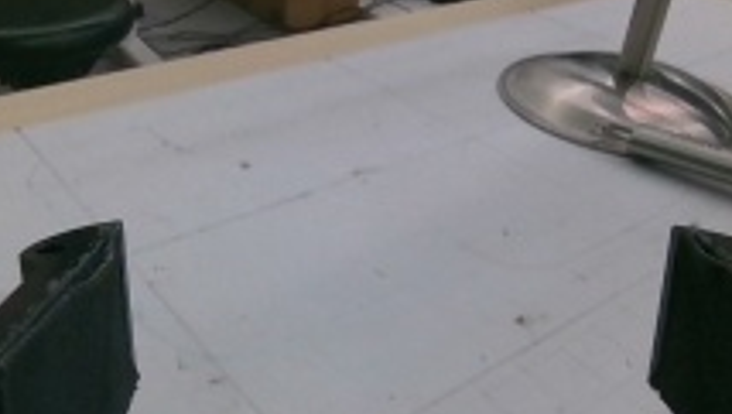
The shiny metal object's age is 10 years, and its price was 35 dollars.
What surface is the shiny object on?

A white tabletop

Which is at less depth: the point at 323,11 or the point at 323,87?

the point at 323,87

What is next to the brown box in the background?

Dark cables are next to the brown box.

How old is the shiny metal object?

The shiny metal object is 10 years old.

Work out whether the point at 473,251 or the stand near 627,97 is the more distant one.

the stand near 627,97

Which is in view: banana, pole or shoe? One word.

Pole

